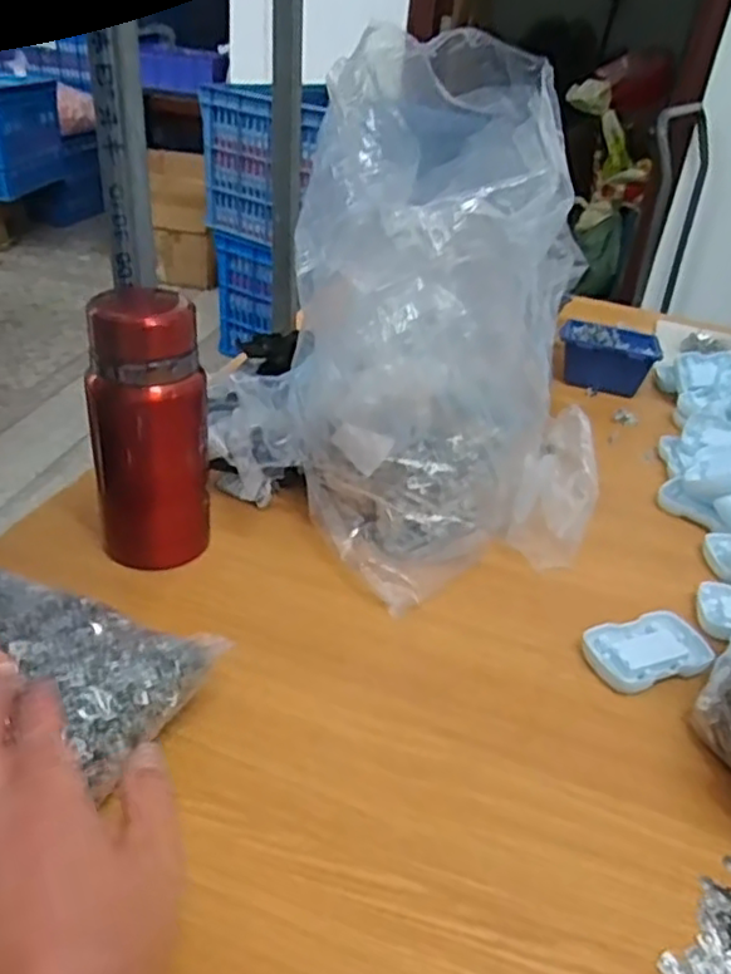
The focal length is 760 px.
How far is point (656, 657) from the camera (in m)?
0.542
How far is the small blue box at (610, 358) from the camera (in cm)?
96.1
